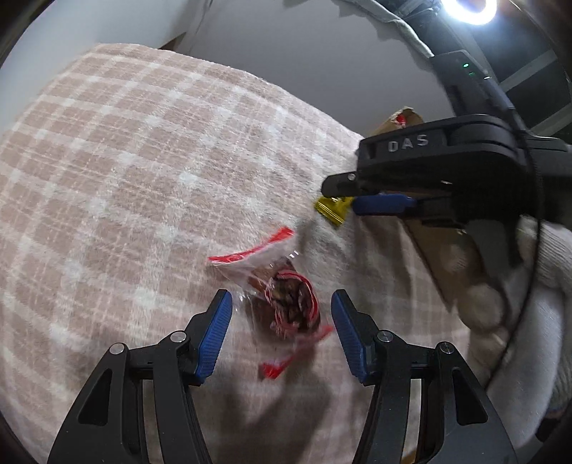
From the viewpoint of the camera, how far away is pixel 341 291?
114mm

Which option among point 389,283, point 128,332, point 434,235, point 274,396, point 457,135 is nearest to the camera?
point 457,135

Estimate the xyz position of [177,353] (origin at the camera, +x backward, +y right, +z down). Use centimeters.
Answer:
(-6.6, -3.8, 4.3)

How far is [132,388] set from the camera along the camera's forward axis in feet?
0.168

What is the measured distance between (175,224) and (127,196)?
3.7 centimetres

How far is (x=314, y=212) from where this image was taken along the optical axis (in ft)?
0.565

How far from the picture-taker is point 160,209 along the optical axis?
0.116 metres

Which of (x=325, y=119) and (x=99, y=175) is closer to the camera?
(x=99, y=175)

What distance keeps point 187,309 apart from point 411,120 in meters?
0.391

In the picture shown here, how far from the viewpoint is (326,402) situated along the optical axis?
0.405ft

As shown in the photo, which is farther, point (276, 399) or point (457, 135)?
point (276, 399)

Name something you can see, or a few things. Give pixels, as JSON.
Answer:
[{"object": "clear red-trimmed packet", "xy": [286, 300]}]

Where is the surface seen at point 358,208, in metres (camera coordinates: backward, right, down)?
(-0.189, 0.069, -0.026)

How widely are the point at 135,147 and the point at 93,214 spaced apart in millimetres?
54

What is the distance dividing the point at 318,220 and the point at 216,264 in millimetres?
87

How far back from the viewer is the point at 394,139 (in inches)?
3.56

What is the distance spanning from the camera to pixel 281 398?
0.112 metres

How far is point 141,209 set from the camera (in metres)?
0.110
